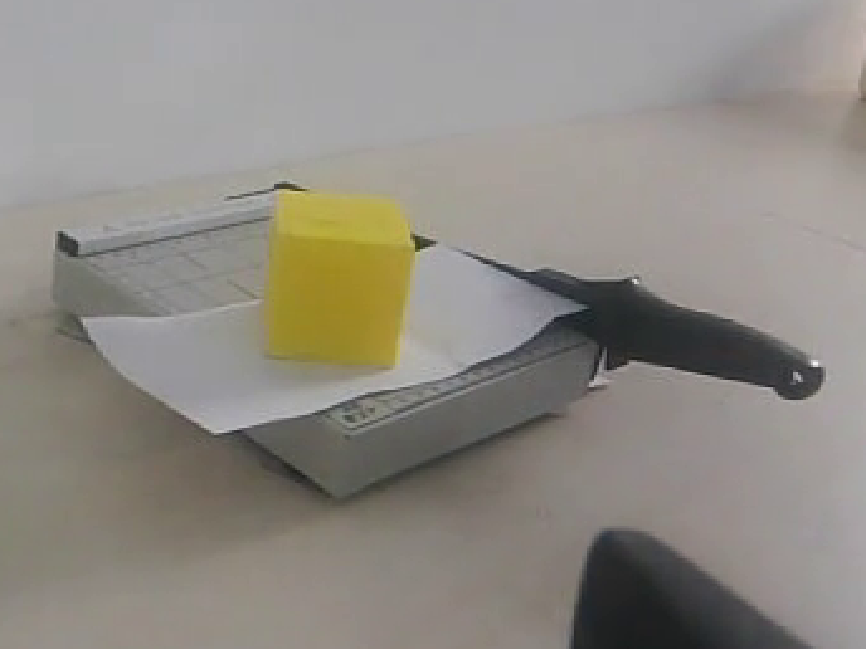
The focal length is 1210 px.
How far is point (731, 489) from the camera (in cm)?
56.3
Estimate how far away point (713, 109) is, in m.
1.19
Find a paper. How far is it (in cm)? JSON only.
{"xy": [205, 366], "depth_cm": 53.8}
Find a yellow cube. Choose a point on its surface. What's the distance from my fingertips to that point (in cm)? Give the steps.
Where the fingertips would meet: at (254, 613), depth ≈ 12.1 cm
Yellow cube: at (338, 247), depth ≈ 53.0 cm
Ahead = object depth - fingertip depth = 53.0 - 12.1 = 40.9 cm
Right of the fingertips ≈ 3.6 cm
Down from the fingertips ≈ -6.5 cm
Total distance = √(ahead² + right² + down²) = √(40.9² + 3.6² + (-6.5)²) = 41.6 cm
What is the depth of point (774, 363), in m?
0.55
